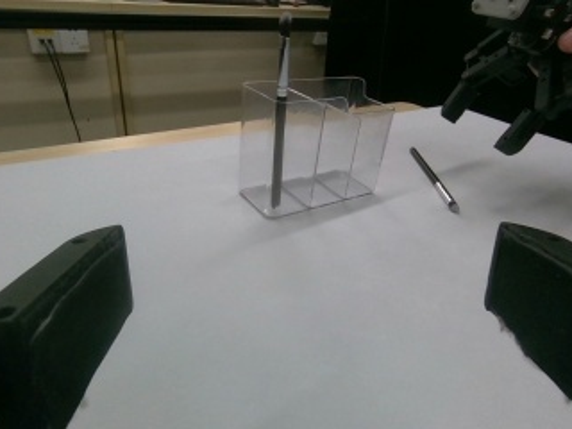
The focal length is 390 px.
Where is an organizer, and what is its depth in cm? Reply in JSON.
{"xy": [336, 120], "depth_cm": 31.1}
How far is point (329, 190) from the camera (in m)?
0.349
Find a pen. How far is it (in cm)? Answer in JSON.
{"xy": [435, 179], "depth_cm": 41.6}
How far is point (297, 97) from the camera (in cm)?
32.5
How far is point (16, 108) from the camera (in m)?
1.255
